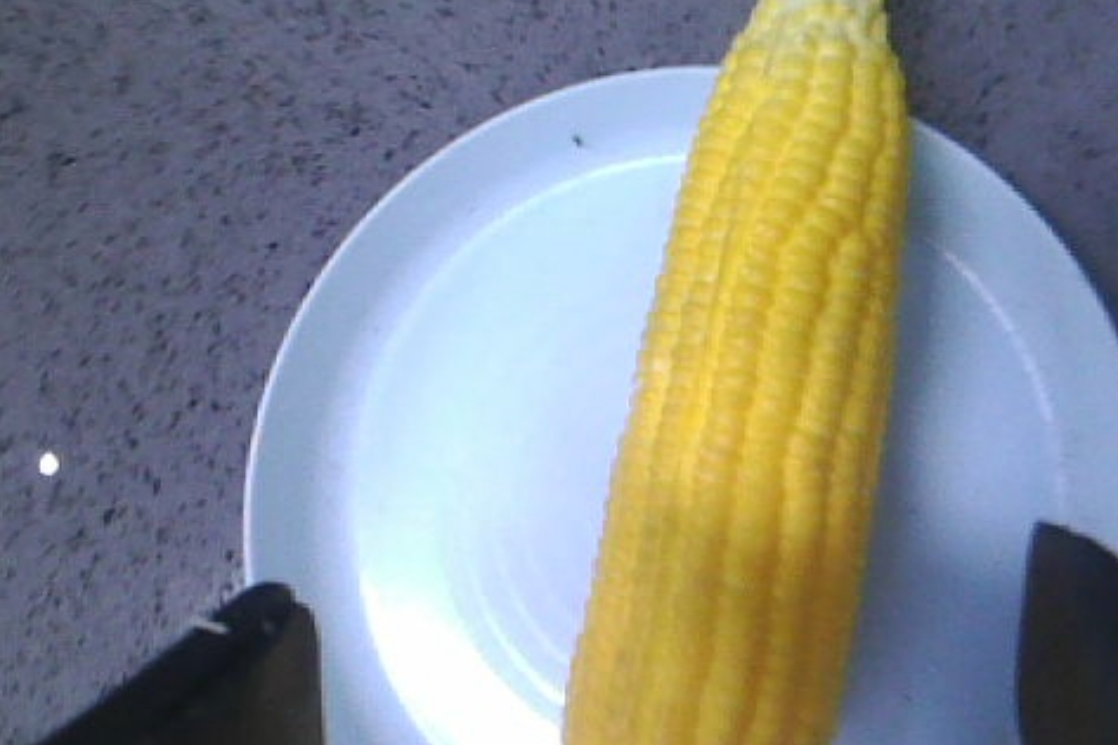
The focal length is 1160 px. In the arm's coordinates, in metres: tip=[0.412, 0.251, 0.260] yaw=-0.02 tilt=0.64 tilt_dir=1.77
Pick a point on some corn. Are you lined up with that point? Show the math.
Corn: at (705, 682)
Going straight down, the gripper lands at: (767, 657)
Gap right in the image: about -0.011 m
Gap up in the image: about -0.004 m
Image right, in the arm's axes = (cos(yaw), sin(yaw)) = (cos(-0.02), sin(-0.02)) = (1.000, -0.020)
Image up, in the arm's axes = (-sin(yaw), cos(yaw)) = (0.020, 1.000)
Move = gap right * image right + gap up * image up = -0.011 * (1.000, -0.020) + (-0.004) * (0.020, 1.000) = (-0.011, -0.004) m
Target = tip + move = (0.412, 0.251) + (-0.011, -0.004) = (0.401, 0.247) m
Distance to move = sqrt((-0.011)^2 + (-0.004)^2) = 0.012 m
Lined up (within 0.02 m)? 0.012 < 0.02, so yes
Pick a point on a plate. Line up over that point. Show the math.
Plate: at (450, 386)
Going straight down, the gripper lands at: (767, 657)
Gap right in the image: about -0.072 m
Gap up in the image: about 0.060 m
Image right, in the arm's axes = (cos(yaw), sin(yaw)) = (cos(-0.02), sin(-0.02)) = (1.000, -0.020)
Image up, in the arm's axes = (-sin(yaw), cos(yaw)) = (0.020, 1.000)
Move = gap right * image right + gap up * image up = -0.072 * (1.000, -0.020) + 0.060 * (0.020, 1.000) = (-0.071, 0.061) m
Target = tip + move = (0.412, 0.251) + (-0.071, 0.061) = (0.341, 0.312) m
Distance to move = sqrt((-0.071)^2 + 0.061^2) = 0.094 m
Lined up to begin with (within 0.02 m)? 0.094 >= 0.02, so no
